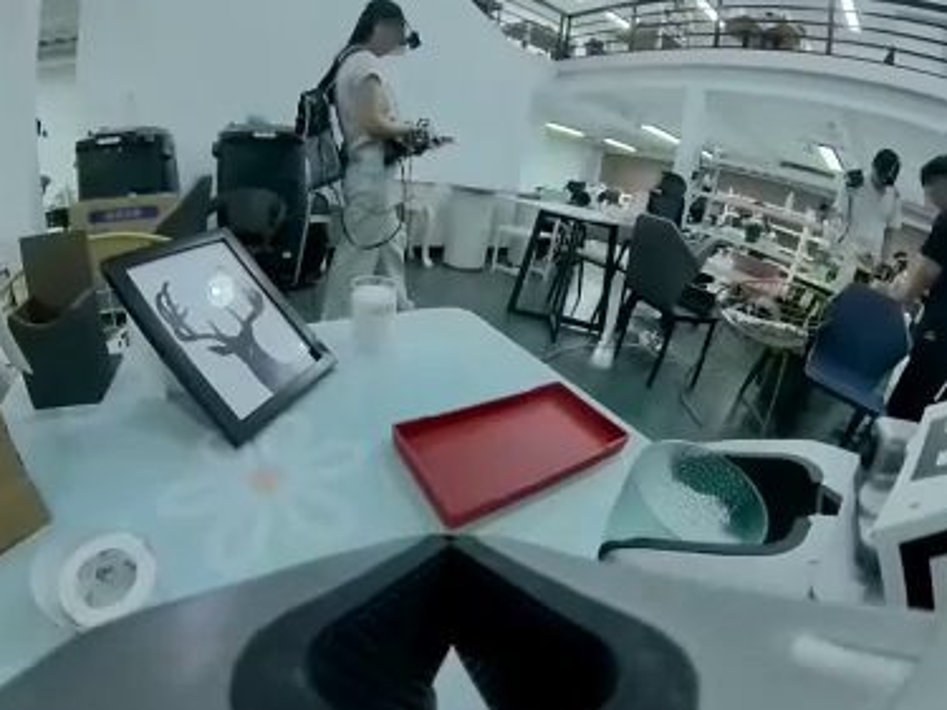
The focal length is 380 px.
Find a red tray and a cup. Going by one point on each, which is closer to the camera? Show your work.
Red tray: at (481, 458), depth: about 31.1 cm
Cup: at (375, 296), depth: about 43.3 cm
Compare the depths: 31.1 < 43.3
Closer to the camera: red tray
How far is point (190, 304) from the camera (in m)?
0.308
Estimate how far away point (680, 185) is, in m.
2.334
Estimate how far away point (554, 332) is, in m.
2.223
